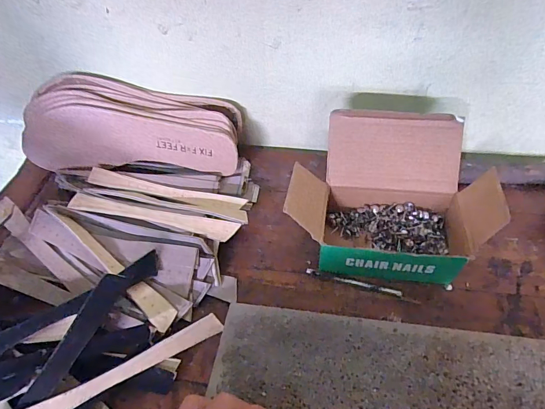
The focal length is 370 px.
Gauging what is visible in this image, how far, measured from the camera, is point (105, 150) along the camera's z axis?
435 mm

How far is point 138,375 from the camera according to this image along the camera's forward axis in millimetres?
288

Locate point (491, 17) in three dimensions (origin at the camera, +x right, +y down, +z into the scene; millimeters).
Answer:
(185, -158, 316)

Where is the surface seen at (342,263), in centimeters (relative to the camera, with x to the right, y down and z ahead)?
(6.1, 5.2, 33.1)

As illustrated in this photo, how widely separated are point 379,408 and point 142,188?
30.6 centimetres

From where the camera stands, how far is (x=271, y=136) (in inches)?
18.47

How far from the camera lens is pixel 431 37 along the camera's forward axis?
33.7 centimetres

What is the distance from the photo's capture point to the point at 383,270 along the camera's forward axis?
0.33 m

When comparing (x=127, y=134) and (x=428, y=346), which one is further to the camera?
(x=127, y=134)

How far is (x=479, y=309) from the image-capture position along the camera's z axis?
0.32m

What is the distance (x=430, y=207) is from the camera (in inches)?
14.23

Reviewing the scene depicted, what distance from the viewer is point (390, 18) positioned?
1.085ft

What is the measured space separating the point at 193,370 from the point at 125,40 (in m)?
0.34

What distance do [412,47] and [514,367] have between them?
280 mm

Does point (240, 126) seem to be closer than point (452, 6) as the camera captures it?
No

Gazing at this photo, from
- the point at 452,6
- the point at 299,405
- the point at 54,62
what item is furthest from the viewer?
the point at 54,62

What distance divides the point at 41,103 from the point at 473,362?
1.600ft

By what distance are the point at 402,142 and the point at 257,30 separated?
0.570 ft

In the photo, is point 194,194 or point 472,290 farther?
point 194,194

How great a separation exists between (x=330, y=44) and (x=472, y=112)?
0.17 m

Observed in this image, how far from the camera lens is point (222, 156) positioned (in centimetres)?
40.4

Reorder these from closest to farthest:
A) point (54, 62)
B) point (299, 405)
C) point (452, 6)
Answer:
point (299, 405), point (452, 6), point (54, 62)

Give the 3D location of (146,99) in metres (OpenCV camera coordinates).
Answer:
(-0.145, -0.121, 0.431)
